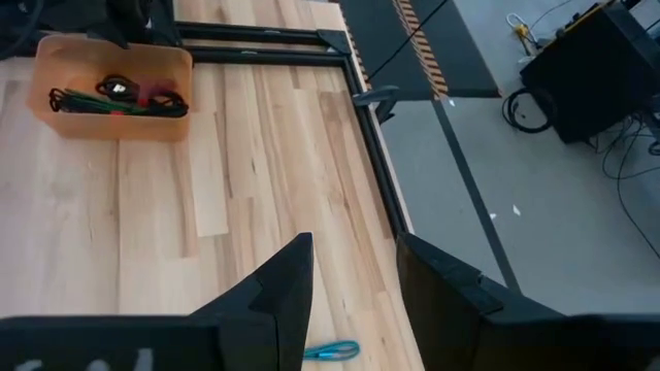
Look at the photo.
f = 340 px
1. Can you measure the spot at pixel (372, 92) to the spot at pixel (517, 285)? Answer in centimetres.
141.9 cm
2. Is the camera closer to the spot at pixel (455, 97) than to the spot at pixel (308, 224)? Return a boolean.
false
3. I'm trying to figure out how much farther back the spot at pixel (626, 17) is than the spot at pixel (517, 285). Any idea? Answer in centimetres.
24.4 cm
4. Quick one: the spot at pixel (226, 157) or the spot at pixel (372, 92), which is farther out from the camera?
the spot at pixel (372, 92)
